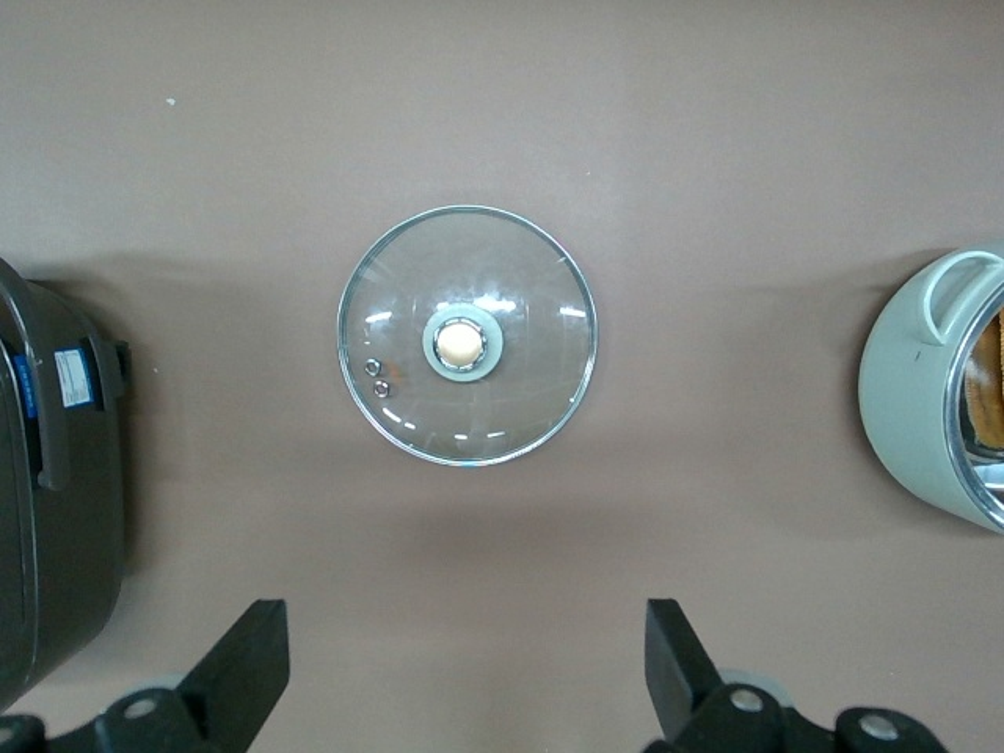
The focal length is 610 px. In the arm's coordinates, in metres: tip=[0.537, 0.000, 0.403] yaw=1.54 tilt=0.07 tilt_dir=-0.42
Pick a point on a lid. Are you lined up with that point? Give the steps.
Lid: at (466, 338)
Going straight down, the gripper lands at: (508, 382)
Offset right in the image ≈ -0.032 m
Offset up in the image ≈ 0.046 m
Image right, in the arm's axes = (cos(yaw), sin(yaw)) = (cos(1.54), sin(1.54)) = (0.031, 1.000)
Image up, in the arm's axes = (-sin(yaw), cos(yaw)) = (-1.000, 0.031)
Move = offset right × image right + offset up × image up = -0.032 × (0.031, 1.000) + 0.046 × (-1.000, 0.031) = (-0.047, -0.031) m
Goal = tip + move = (0.537, 0.000) + (-0.047, -0.031) = (0.490, -0.031) m
Length of the move = √((-0.047)² + (-0.031)²) = 0.056 m
Lined up (within 0.02 m)? 0.056 ≥ 0.02, so no
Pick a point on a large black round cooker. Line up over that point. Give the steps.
Large black round cooker: at (55, 472)
Going straight down, the gripper lands at: (508, 382)
Offset right in the image ≈ -0.341 m
Offset up in the image ≈ -0.046 m
Image right, in the arm's axes = (cos(yaw), sin(yaw)) = (cos(1.54), sin(1.54)) = (0.031, 1.000)
Image up, in the arm's axes = (-sin(yaw), cos(yaw)) = (-1.000, 0.031)
Move = offset right × image right + offset up × image up = -0.341 × (0.031, 1.000) + (-0.046) × (-1.000, 0.031) = (0.035, -0.342) m
Goal = tip + move = (0.537, 0.000) + (0.035, -0.342) = (0.572, -0.342) m
Length of the move = √(0.035² + (-0.342)²) = 0.344 m
Lined up to begin with (within 0.02 m)? 0.344 ≥ 0.02, so no
